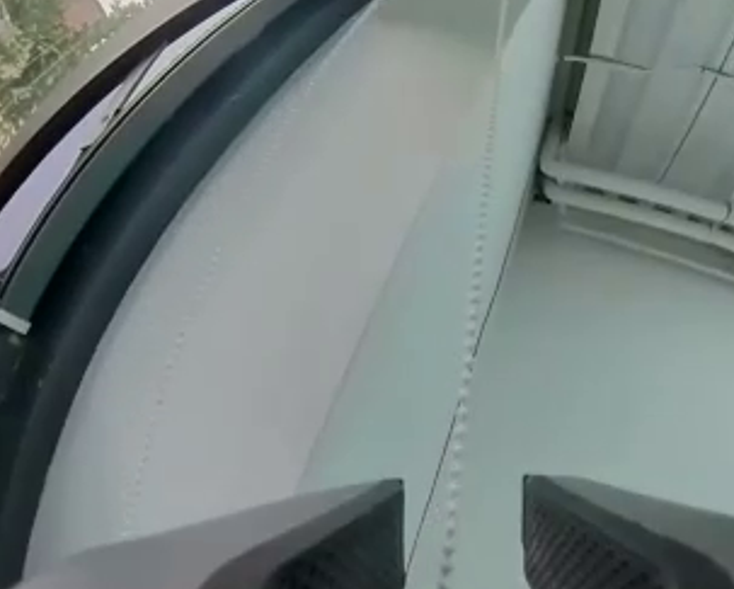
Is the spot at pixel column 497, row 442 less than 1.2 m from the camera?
no
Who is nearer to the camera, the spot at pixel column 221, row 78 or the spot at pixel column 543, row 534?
the spot at pixel column 543, row 534
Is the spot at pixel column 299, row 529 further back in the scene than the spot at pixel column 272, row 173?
no
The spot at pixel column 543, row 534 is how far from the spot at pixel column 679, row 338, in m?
2.113 m
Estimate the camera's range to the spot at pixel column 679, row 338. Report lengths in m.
1.473 m
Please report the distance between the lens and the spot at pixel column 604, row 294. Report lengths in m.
1.684 m
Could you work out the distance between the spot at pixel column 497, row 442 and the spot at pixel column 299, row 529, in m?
1.700 m
